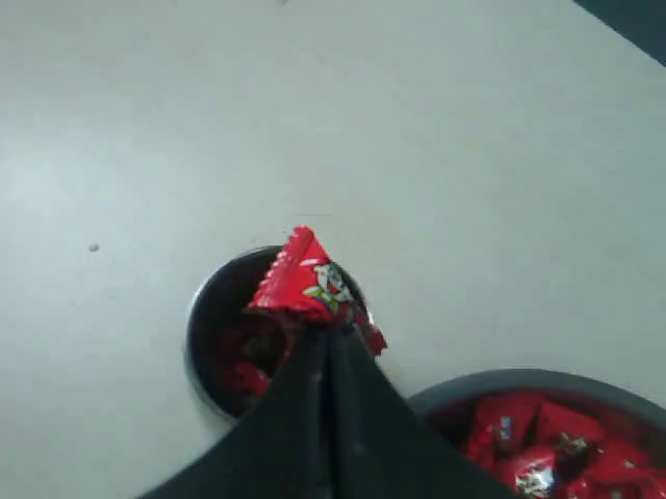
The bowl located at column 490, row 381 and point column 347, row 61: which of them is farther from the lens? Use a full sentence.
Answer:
Of the pair the bowl located at column 490, row 381 and point column 347, row 61, the one farther out is point column 347, row 61.
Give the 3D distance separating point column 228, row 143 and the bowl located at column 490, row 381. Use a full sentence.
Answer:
Taking depth into account, point column 228, row 143 and the bowl located at column 490, row 381 are 7.5 inches apart.
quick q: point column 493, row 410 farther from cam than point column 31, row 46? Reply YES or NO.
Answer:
NO.
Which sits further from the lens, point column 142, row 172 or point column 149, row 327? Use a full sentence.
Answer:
For point column 149, row 327 versus point column 142, row 172, the deeper object is point column 142, row 172.
